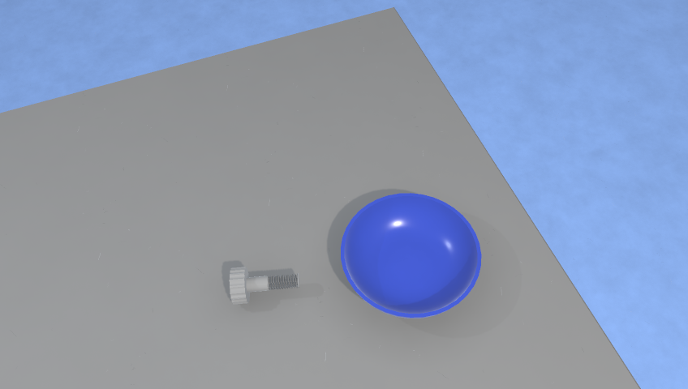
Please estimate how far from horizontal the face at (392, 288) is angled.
Around 0°

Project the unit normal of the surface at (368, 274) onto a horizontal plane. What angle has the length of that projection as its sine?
Around 26°

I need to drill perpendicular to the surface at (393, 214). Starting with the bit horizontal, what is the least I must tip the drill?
Around 41°

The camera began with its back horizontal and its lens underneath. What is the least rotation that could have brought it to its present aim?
Around 34°

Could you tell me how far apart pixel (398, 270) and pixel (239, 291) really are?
Around 12.9 cm

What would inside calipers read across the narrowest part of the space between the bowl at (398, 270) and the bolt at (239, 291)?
Around 3.6 cm

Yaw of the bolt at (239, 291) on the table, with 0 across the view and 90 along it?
Around 5°

